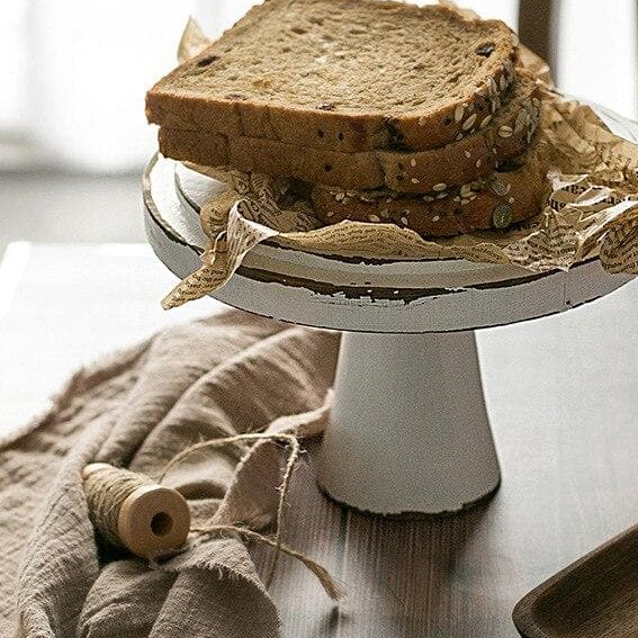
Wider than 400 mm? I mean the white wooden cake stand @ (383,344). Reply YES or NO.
NO.
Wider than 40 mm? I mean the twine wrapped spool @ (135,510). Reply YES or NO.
NO.
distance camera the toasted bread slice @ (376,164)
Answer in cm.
It's about 80.5 cm away.
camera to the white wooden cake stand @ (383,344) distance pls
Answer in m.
Looks like 0.841 m.
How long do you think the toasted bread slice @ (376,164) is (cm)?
Estimated 12.9 cm.
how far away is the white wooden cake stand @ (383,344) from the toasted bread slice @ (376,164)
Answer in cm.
Best guess: 7.4 cm.
